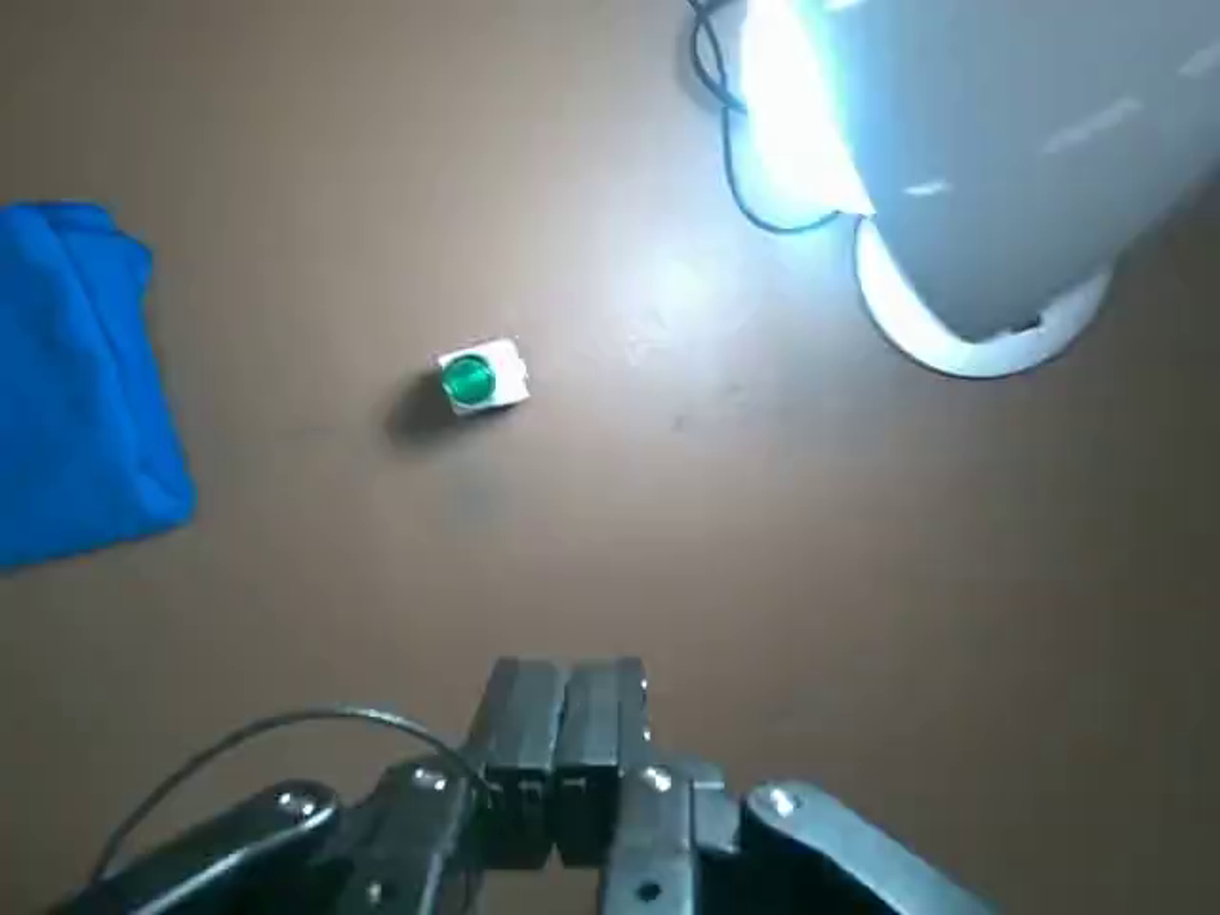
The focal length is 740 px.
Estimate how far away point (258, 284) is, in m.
0.399
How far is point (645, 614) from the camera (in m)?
0.430
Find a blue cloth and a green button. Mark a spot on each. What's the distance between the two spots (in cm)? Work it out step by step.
Blue cloth: at (96, 475), depth ≈ 38.4 cm
Green button: at (467, 380), depth ≈ 33.2 cm
Offset in the image plane ≈ 21.1 cm
Depth offset = 38.4 − 33.2 = 5.2 cm
Distance = √(offset in the image plane² + depth offset²) = √(21.1² + 5.2²) = 21.7 cm
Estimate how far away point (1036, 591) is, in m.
0.430
